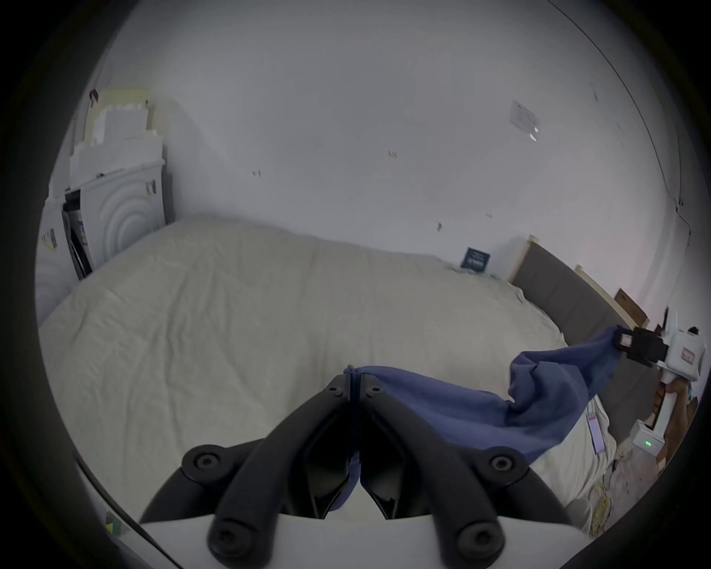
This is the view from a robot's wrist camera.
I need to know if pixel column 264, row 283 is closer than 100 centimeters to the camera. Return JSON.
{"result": true}
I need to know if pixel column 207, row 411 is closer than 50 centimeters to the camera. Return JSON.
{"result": true}
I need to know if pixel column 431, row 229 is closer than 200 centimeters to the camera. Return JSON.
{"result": true}
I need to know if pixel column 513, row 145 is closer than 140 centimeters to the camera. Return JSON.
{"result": true}
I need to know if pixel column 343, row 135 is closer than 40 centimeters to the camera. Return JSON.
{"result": false}
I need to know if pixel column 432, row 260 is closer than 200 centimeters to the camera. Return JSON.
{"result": true}
